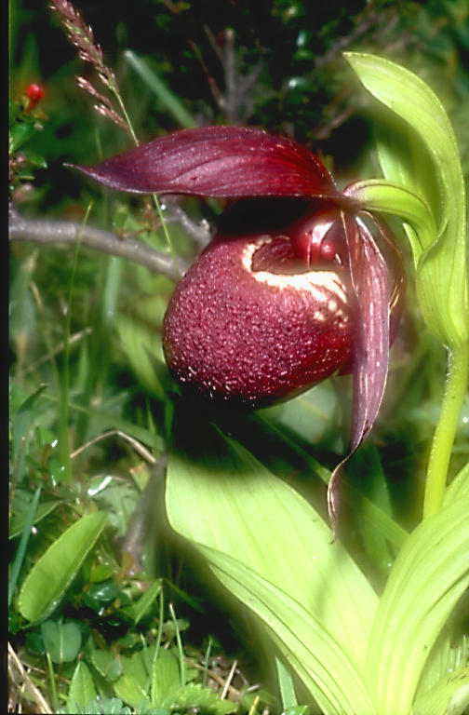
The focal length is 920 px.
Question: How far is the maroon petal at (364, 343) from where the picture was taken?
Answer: Roughly 18.8 cm.

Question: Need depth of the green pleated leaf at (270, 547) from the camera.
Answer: About 20.8 cm.

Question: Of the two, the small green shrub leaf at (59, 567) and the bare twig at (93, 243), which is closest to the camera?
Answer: The small green shrub leaf.

